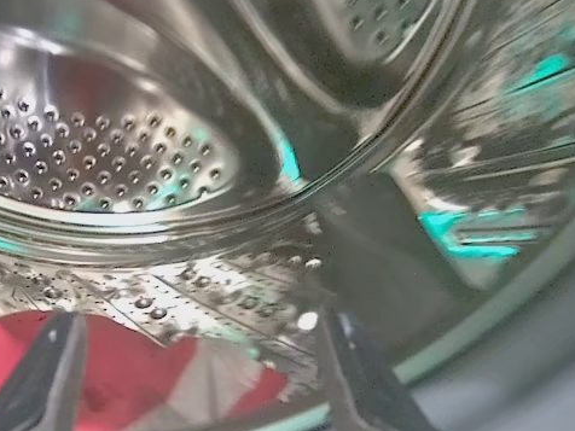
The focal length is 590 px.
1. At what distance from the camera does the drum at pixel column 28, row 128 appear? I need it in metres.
Around 0.414 m.
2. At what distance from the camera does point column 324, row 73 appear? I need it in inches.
Maybe 16.5 in.
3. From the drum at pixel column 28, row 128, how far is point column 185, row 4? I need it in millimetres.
I get 141 mm.
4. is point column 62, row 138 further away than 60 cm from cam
no
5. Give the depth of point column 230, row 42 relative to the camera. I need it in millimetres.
About 420 mm from the camera.
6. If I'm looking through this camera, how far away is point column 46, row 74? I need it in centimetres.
40.9 cm or so.
